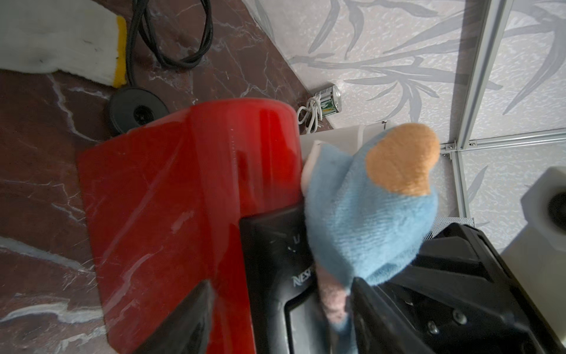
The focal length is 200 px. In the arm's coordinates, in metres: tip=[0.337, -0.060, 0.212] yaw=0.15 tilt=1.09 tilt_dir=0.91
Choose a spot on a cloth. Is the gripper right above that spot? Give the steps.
Cloth: at (67, 36)
Going straight down, the gripper lands at: (281, 288)
Gap right in the image ≈ -0.072 m
Gap up in the image ≈ 0.180 m
Image right, in the arm's axes = (cos(yaw), sin(yaw)) = (cos(0.15), sin(0.15)) = (0.989, 0.149)
Image up, in the arm's axes = (-sin(yaw), cos(yaw)) = (-0.149, 0.989)
Move = gap right × image right + gap up × image up = -0.072 × (0.989, 0.149) + 0.180 × (-0.149, 0.989) = (-0.098, 0.167) m
New position = tip + move = (0.337, -0.060) + (-0.098, 0.167) = (0.239, 0.107) m
Length of the move = √((-0.098)² + 0.167²) = 0.194 m
Lined up (within 0.02 m)? 0.194 ≥ 0.02, so no
